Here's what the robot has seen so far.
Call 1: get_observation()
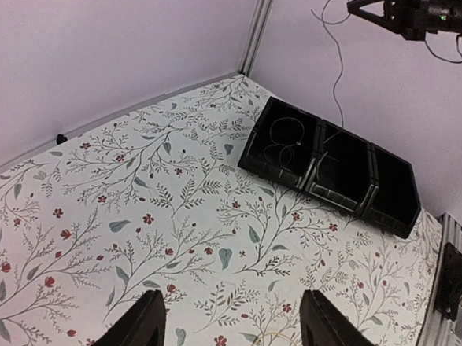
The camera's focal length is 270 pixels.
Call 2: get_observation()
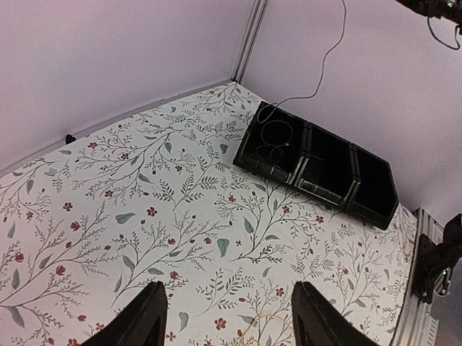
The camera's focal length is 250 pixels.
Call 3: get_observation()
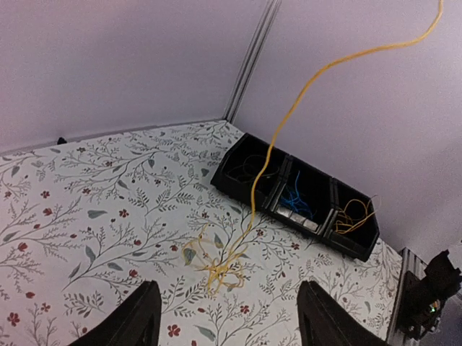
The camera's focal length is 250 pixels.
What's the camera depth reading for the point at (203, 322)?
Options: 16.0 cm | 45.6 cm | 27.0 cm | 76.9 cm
27.0 cm
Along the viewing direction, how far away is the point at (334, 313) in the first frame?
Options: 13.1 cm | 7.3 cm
7.3 cm
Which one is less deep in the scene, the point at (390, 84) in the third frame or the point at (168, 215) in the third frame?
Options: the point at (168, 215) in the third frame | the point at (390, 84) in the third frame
the point at (168, 215) in the third frame
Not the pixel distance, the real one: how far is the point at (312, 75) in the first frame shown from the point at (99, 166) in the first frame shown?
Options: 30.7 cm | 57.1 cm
57.1 cm
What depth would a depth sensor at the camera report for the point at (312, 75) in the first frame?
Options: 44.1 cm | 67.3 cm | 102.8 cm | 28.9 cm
67.3 cm
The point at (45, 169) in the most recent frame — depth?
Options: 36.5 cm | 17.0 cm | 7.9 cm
36.5 cm
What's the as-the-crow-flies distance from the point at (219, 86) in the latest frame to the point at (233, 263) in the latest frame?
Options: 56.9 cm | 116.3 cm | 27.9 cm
56.9 cm
